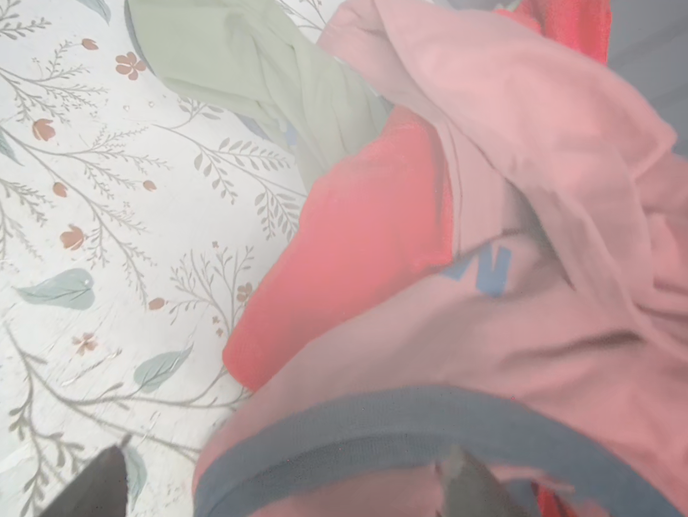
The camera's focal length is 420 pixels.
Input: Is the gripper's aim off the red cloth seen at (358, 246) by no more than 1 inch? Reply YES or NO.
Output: NO
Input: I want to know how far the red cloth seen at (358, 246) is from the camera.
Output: 8.2 inches
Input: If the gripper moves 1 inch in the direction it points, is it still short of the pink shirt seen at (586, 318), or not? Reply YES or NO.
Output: YES
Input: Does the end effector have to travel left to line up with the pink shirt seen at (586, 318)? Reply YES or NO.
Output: NO
